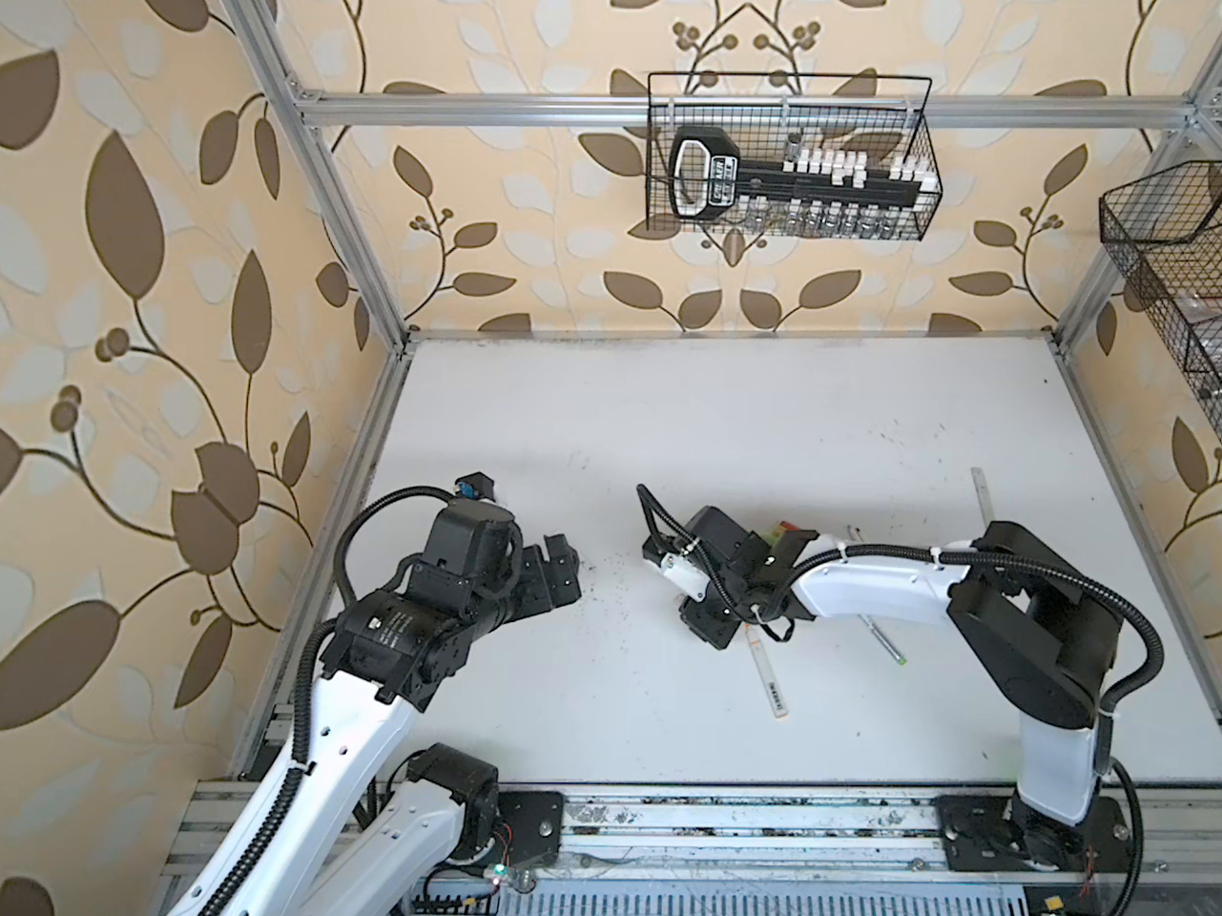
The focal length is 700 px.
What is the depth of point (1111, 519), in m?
1.002
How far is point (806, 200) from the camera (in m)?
0.883
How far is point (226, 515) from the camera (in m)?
0.841
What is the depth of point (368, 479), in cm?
108.7
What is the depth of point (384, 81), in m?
0.945
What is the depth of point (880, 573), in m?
0.578
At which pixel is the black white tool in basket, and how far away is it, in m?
(708, 178), 0.865 m
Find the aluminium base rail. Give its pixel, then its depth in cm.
(599, 831), 76.2 cm
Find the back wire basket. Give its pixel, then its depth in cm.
(847, 156), 83.1 cm
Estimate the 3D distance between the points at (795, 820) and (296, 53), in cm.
112.0
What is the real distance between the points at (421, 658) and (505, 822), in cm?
37.3
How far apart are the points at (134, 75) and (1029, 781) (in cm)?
109.5
